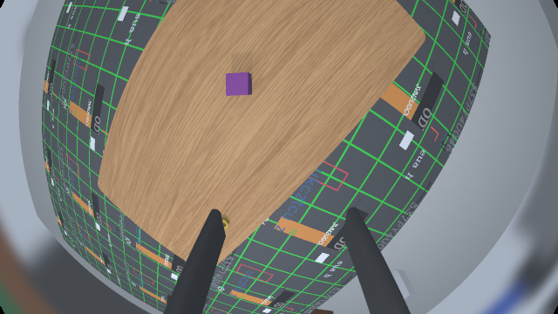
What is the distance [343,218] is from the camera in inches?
12.89

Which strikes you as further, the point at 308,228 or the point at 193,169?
the point at 308,228

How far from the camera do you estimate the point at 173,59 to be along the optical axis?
0.246 meters

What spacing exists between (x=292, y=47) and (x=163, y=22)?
214mm

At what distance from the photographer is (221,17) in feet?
0.740

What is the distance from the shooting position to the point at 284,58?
245mm

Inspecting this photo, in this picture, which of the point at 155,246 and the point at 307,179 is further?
the point at 155,246

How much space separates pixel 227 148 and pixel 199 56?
0.482 feet

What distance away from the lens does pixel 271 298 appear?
1.378 ft

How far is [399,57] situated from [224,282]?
22.97 inches

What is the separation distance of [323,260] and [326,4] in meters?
0.457

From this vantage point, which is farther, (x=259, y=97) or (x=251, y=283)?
(x=251, y=283)

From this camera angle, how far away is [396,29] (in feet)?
0.721

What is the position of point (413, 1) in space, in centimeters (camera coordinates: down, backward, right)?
(-25.9, -19.8, 22.4)

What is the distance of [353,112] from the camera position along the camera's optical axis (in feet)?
0.875

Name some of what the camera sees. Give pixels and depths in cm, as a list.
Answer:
- nut (226, 221): 32.3 cm
- block (238, 84): 23.1 cm

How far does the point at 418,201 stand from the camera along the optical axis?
315 mm

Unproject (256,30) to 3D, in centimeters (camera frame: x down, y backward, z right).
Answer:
(-17.5, -23.3, -3.1)
